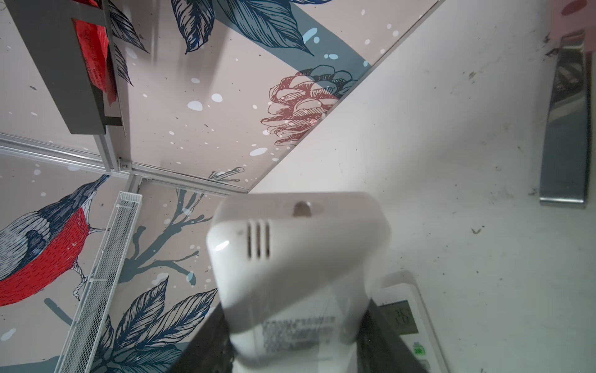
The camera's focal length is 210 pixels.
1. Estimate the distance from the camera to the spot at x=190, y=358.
Roughly 6cm.
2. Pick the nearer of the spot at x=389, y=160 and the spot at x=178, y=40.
The spot at x=389, y=160 is nearer.
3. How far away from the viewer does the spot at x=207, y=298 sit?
69cm.
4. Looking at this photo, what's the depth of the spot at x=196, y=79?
I'd estimate 42cm.
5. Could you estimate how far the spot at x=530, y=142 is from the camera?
17cm.
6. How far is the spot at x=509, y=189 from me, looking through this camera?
It's roughly 18cm from the lens.
